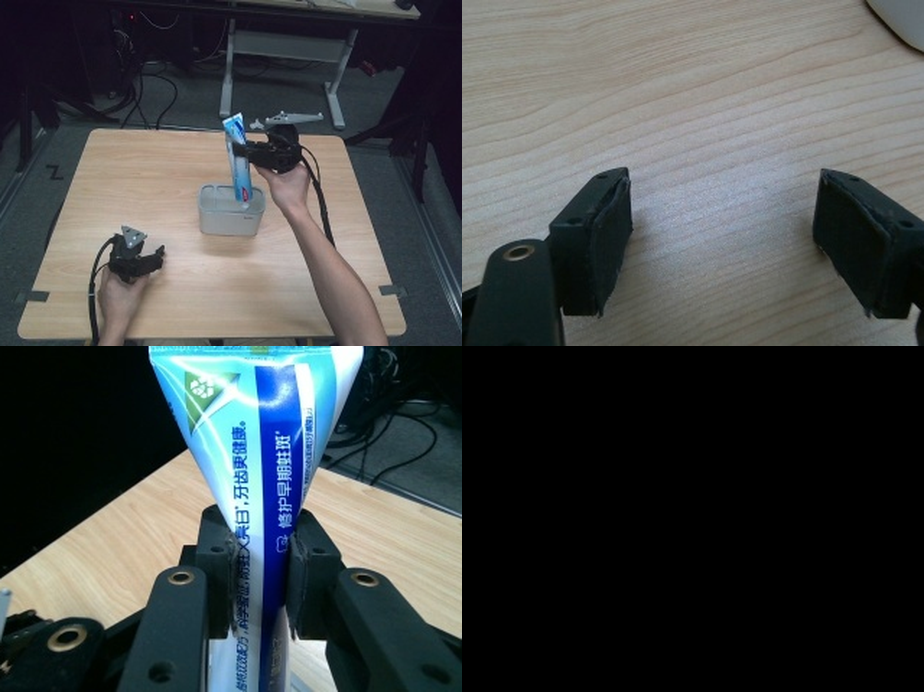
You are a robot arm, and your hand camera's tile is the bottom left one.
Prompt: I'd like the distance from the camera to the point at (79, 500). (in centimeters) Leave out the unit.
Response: 77.5

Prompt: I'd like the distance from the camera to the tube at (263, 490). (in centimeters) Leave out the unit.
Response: 7.7

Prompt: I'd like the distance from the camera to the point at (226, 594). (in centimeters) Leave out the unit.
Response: 7.8

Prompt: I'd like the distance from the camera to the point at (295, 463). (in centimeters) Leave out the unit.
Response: 7.5

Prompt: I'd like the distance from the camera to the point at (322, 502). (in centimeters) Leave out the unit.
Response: 43.1

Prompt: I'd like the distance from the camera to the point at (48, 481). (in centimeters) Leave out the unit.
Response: 70.5

